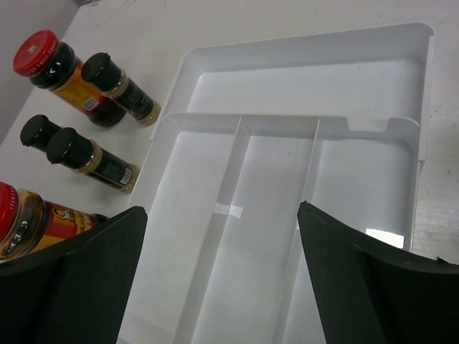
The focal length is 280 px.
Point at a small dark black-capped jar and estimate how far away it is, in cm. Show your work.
Location: (37, 132)
Endpoints: (29, 146), (47, 119)
Size in the image = √((47 − 29)² + (146 − 119)²) = 32 px
Real size ≈ 3.7 cm
Distance = focal length × real size / size in the image = 280 × 3.7 / 32 = 32.4 cm
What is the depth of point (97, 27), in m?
0.587
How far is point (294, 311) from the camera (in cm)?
23.4
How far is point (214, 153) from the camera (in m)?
0.329
